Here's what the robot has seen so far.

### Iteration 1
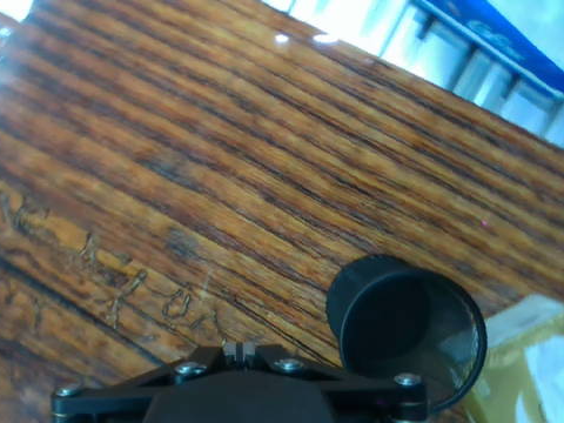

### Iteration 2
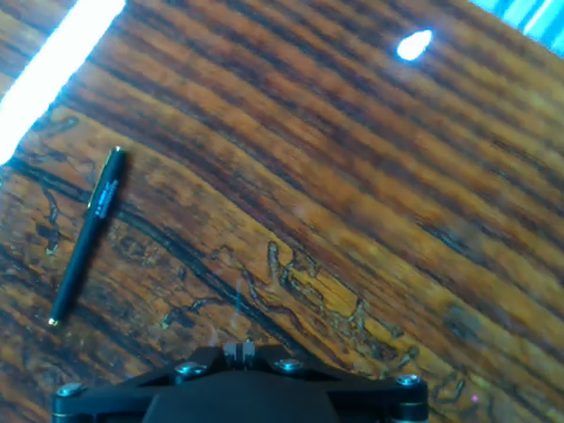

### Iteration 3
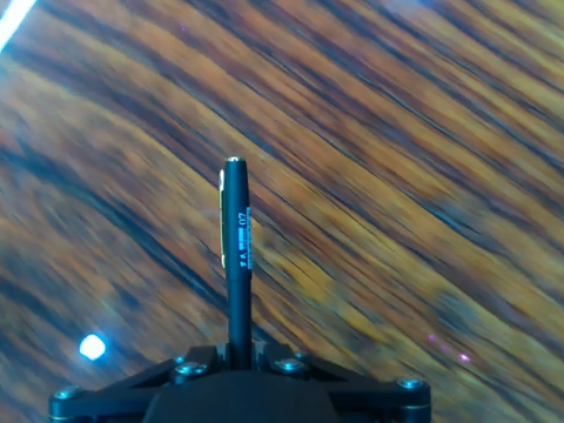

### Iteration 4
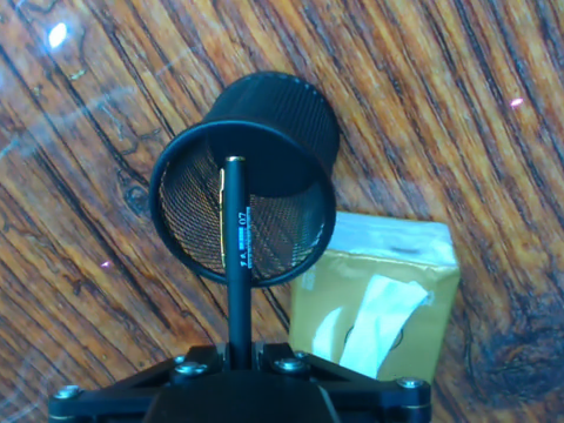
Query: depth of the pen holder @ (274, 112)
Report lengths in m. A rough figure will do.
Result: 0.25m
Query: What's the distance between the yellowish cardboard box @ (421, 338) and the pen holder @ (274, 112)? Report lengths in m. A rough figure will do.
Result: 0.17m
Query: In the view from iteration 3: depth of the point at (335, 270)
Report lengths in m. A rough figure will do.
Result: 0.34m
